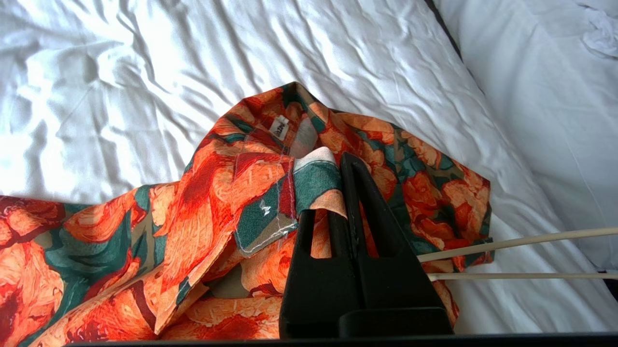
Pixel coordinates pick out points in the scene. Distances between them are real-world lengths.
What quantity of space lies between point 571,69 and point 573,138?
0.191 m

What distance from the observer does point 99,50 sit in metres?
0.377

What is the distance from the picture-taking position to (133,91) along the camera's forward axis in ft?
1.207

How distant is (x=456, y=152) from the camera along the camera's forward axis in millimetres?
491

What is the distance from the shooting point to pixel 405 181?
422mm

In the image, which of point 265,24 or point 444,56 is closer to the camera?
point 265,24

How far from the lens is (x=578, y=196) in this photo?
897 mm

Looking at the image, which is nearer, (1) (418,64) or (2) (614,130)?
(1) (418,64)

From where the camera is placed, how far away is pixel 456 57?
24.60 inches

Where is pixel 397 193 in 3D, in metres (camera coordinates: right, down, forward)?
(0.119, 0.017, 0.413)

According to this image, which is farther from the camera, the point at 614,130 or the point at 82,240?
the point at 614,130

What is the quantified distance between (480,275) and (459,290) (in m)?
0.037

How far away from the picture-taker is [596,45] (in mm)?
867

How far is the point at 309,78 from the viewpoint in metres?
0.457

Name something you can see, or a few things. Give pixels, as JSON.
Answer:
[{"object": "collar", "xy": [193, 203]}]

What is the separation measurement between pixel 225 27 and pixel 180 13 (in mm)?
61

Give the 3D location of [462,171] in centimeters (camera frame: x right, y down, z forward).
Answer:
(22.7, -1.3, 45.5)

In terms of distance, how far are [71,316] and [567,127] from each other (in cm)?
115.2
